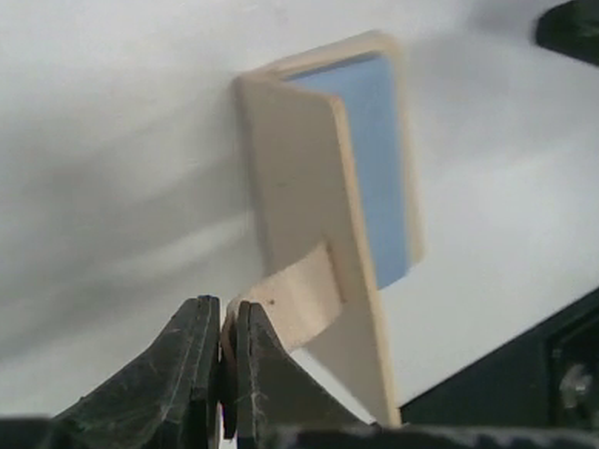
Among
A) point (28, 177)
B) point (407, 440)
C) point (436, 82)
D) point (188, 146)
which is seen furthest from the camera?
point (436, 82)

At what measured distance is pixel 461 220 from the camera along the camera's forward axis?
12.13 inches

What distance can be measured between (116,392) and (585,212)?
35.3cm

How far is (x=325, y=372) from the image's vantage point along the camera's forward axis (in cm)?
25.7

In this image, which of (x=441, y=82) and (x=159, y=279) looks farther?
(x=441, y=82)

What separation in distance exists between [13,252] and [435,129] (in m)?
0.191

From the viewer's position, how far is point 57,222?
0.637ft

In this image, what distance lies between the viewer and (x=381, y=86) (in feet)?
0.780

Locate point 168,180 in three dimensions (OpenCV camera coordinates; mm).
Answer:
(-47, -16, 215)

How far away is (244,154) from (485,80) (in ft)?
0.455

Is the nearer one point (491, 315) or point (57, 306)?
point (57, 306)

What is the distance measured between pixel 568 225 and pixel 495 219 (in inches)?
2.78

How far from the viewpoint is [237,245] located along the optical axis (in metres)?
0.235

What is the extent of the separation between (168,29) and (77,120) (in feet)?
0.146

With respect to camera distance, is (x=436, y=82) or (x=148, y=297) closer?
(x=148, y=297)

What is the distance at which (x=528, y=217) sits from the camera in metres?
0.342

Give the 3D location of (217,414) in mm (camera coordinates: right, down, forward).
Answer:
(-14, 33, 102)

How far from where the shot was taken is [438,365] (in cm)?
31.9

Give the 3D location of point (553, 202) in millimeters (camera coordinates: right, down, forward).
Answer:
(143, -12, 353)

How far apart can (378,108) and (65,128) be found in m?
0.116

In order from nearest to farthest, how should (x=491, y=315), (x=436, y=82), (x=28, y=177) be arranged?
(x=28, y=177) → (x=436, y=82) → (x=491, y=315)

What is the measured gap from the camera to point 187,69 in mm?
212

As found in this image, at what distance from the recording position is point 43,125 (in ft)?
0.614
